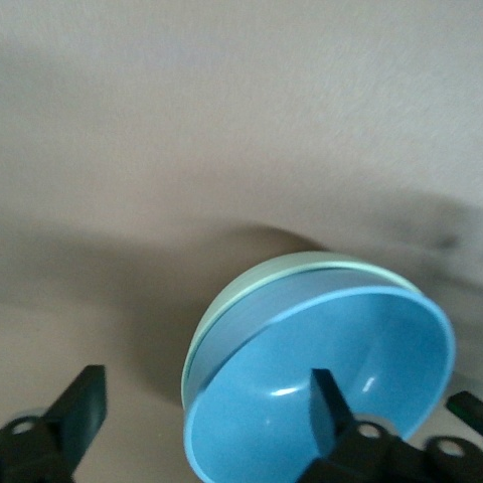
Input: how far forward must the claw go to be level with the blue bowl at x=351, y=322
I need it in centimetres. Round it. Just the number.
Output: 6
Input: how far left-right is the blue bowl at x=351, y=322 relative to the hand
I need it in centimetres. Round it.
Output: 8 right
